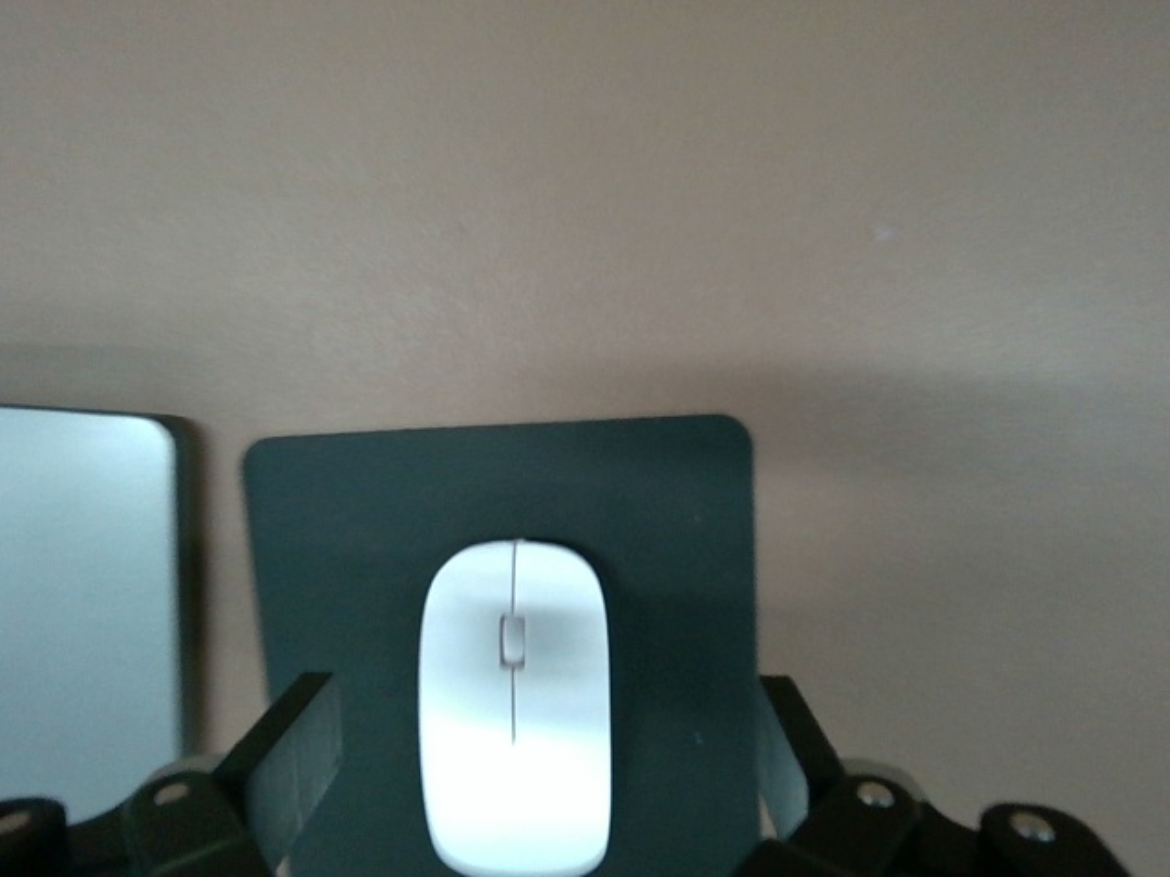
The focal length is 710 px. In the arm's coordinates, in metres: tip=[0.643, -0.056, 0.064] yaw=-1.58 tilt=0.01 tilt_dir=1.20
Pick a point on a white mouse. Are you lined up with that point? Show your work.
White mouse: at (516, 704)
Spot straight below the gripper: (559, 636)
Gap right in the image ~ -0.014 m
Gap up in the image ~ -0.021 m
Image right, in the arm's axes = (cos(yaw), sin(yaw)) = (cos(-1.58), sin(-1.58)) = (-0.009, -1.000)
Image up, in the arm's axes = (-sin(yaw), cos(yaw)) = (1.000, -0.009)
Move = gap right * image right + gap up * image up = -0.014 * (-0.009, -1.000) + (-0.021) * (1.000, -0.009) = (-0.021, 0.014) m
Goal = tip + move = (0.643, -0.056) + (-0.021, 0.014) = (0.622, -0.042) m
Distance to move = sqrt((-0.021)**2 + 0.014**2) = 0.025 m
Lined up (within 0.02 m)? 0.025 >= 0.02, so no
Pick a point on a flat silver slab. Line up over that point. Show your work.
Flat silver slab: at (81, 585)
Spot straight below the gripper: (559, 636)
Gap right in the image ~ -0.149 m
Gap up in the image ~ 0.017 m
Image right, in the arm's axes = (cos(yaw), sin(yaw)) = (cos(-1.58), sin(-1.58)) = (-0.009, -1.000)
Image up, in the arm's axes = (-sin(yaw), cos(yaw)) = (1.000, -0.009)
Move = gap right * image right + gap up * image up = -0.149 * (-0.009, -1.000) + 0.017 * (1.000, -0.009) = (0.018, 0.149) m
Goal = tip + move = (0.643, -0.056) + (0.018, 0.149) = (0.661, 0.093) m
Distance to move = sqrt(0.018**2 + 0.149**2) = 0.150 m
Lined up before the move (within 0.02 m)? 0.150 >= 0.02, so no
